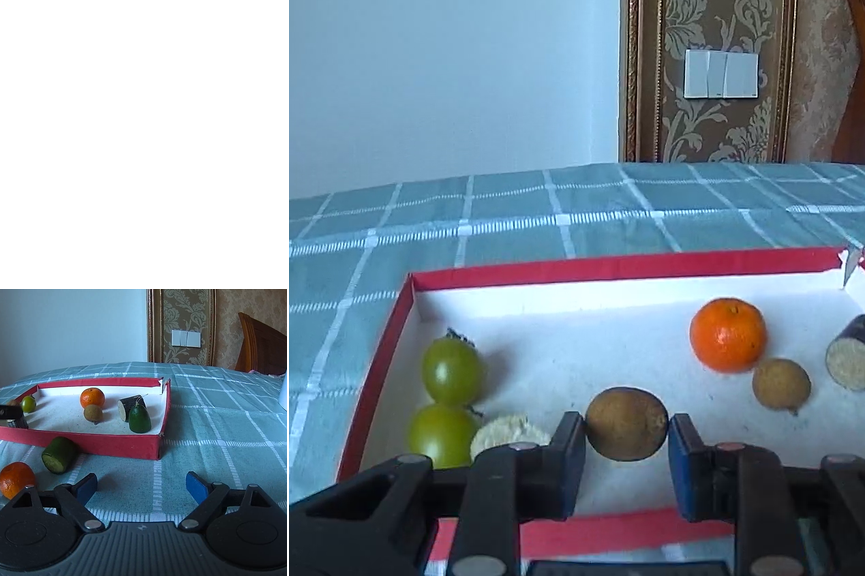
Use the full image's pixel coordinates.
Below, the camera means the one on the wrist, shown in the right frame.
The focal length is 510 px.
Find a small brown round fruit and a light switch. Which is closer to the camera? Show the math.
Small brown round fruit: pixel (627, 432), depth ≈ 14.3 cm
Light switch: pixel (718, 73), depth ≈ 84.7 cm
Depths: 14.3 < 84.7
Closer: small brown round fruit
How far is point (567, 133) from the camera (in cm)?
84.8
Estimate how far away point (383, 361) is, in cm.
23.7
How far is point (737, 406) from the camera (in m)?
0.257
